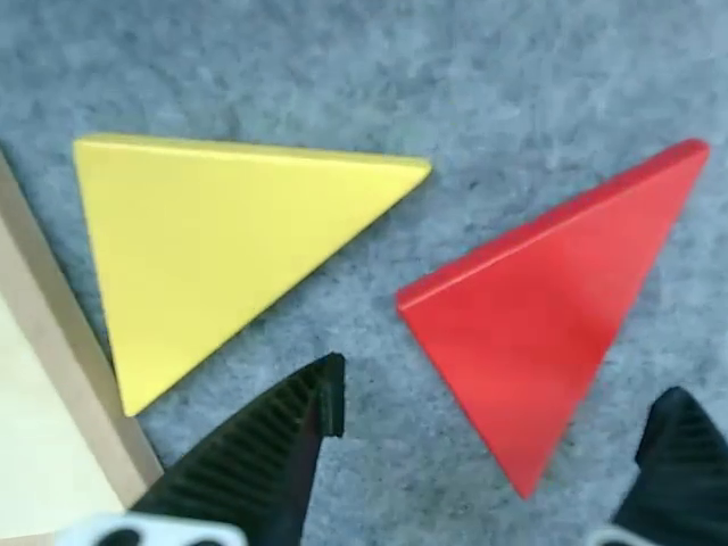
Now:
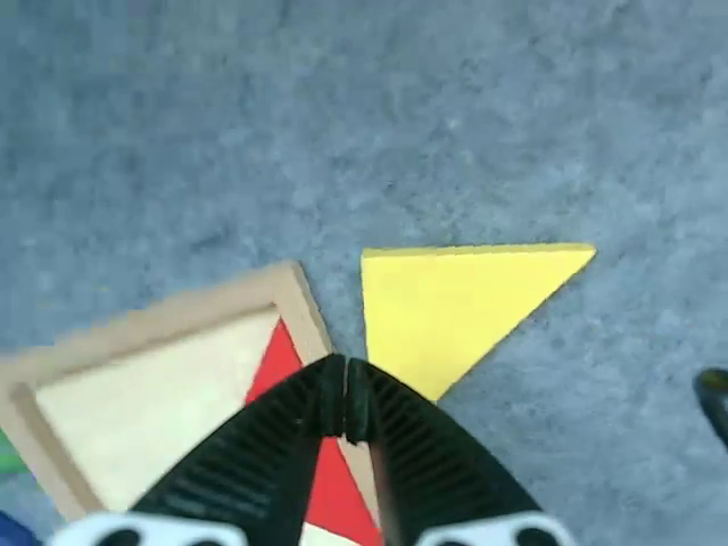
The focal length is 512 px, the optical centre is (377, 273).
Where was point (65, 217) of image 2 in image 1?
out of view
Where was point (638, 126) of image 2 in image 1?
out of view
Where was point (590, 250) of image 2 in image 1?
[423, 168]
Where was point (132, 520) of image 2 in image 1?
on the gripper
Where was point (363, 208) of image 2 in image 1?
[89, 65]
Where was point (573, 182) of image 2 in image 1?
[408, 61]
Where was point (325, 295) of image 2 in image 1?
[46, 197]
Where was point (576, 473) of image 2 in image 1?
[399, 469]
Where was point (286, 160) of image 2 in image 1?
out of view
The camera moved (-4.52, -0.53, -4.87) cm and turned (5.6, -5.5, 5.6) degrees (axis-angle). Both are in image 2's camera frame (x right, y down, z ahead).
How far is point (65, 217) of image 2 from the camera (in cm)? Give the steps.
Match in image 1: out of view, so can't triangulate
Estimated depth ≈ 16.7 cm
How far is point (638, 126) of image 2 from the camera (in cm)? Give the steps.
Match in image 1: out of view, so can't triangulate
Estimated depth ≈ 14.3 cm
